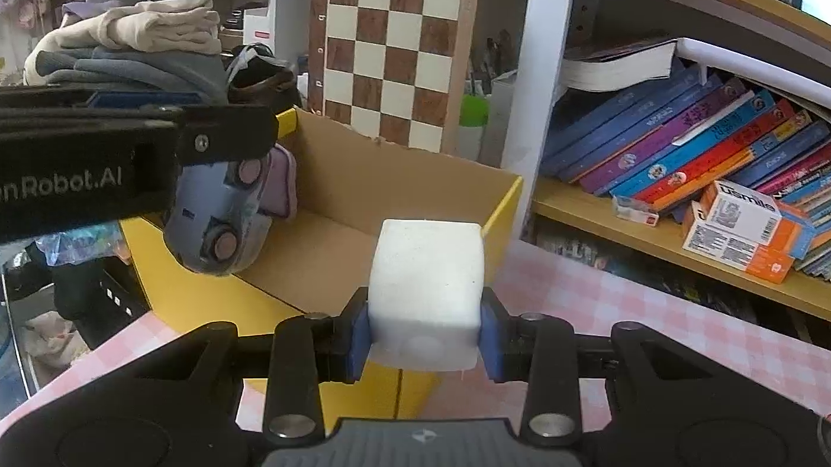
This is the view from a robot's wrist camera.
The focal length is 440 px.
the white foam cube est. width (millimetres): 34
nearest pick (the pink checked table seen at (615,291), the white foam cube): white foam cube
